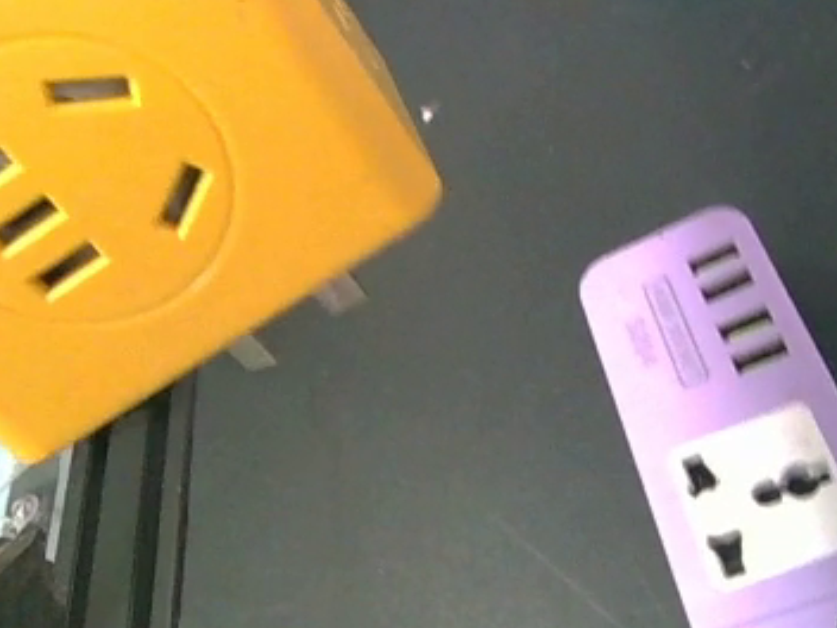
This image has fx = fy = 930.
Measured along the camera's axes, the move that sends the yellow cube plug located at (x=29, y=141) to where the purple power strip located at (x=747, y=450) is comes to 11.1 centimeters right, 5.4 centimeters down and 12.0 centimeters forward.
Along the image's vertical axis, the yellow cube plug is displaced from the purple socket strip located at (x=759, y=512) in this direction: up.
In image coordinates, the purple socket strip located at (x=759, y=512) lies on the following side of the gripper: right.
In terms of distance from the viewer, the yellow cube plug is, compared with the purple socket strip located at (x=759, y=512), closer.
